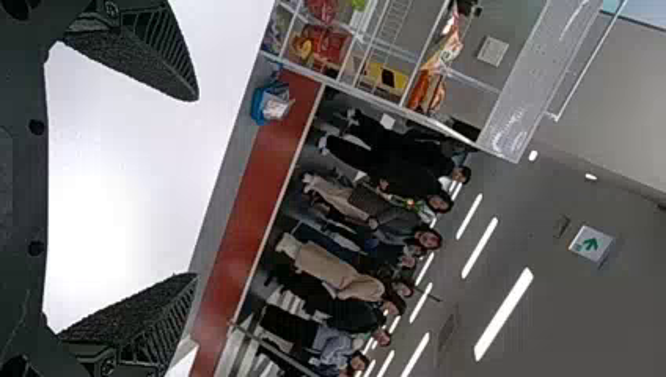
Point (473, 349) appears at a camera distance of 4.32 m.
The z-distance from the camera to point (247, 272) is 3.55 m.
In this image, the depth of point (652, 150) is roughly 1.70 m.
